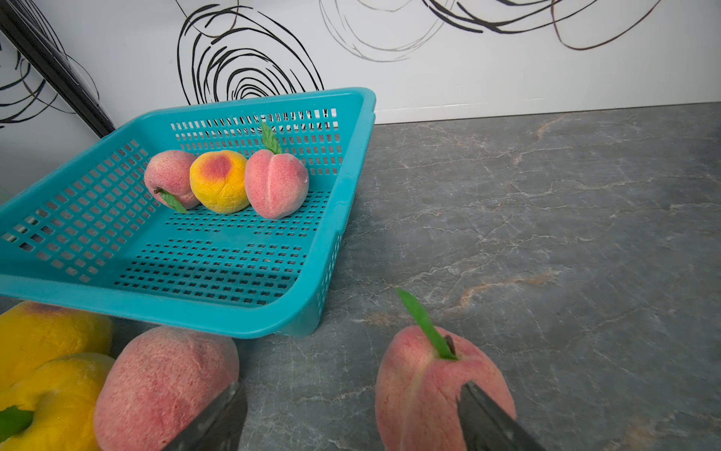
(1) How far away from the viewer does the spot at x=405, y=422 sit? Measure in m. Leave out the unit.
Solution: 0.125
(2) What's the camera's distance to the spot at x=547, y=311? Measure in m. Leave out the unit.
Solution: 0.199
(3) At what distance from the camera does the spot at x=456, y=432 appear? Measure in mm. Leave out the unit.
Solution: 114
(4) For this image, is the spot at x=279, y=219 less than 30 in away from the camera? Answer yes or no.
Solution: yes
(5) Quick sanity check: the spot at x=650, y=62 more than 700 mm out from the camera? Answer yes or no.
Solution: no
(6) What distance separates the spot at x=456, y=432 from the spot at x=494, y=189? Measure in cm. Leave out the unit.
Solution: 25.0
